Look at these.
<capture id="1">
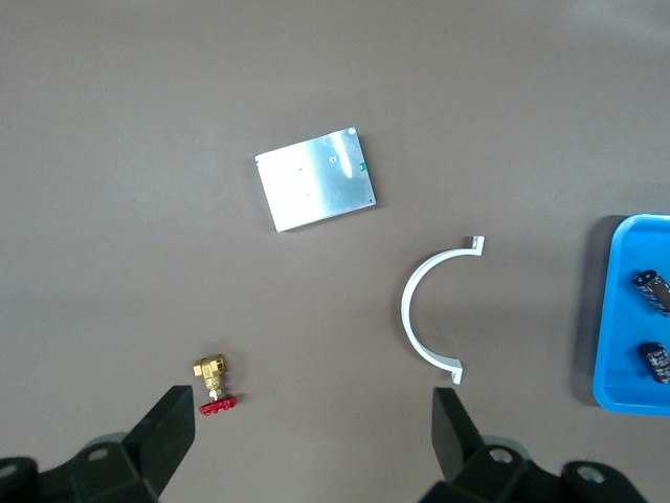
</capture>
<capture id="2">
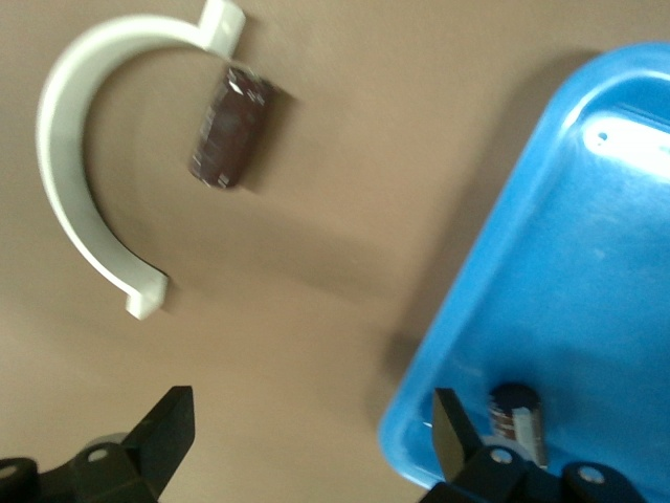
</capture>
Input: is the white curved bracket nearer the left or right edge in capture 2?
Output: left
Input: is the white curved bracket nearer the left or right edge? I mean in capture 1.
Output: right
